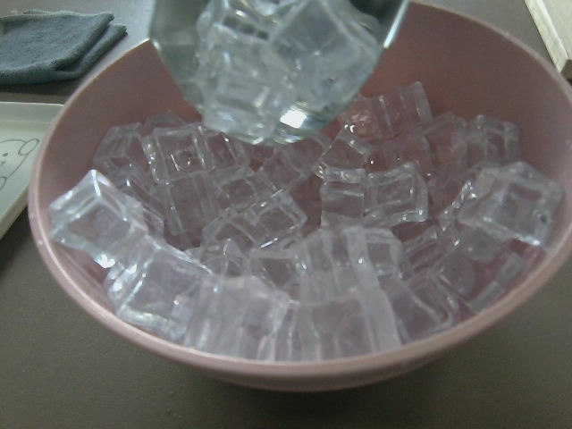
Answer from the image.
Q1. What's the depth to the surface at (x=428, y=52), in cm? Digits only.
A1. 21.0

Q2. distance camera the pink bowl @ (x=71, y=116)
Measure in cm. Digits only.
A2. 17.3

Q3. Between the surface at (x=425, y=355) and the surface at (x=310, y=128), how much farther out is the latter, in cm? Digits only.
A3. 6.3

Q4. How much more remote from the camera is the surface at (x=37, y=79) than the surface at (x=345, y=374), in cm? Digits only.
A4. 26.1

Q5. depth of the surface at (x=233, y=123)
Measure in cm. Digits only.
A5. 16.2

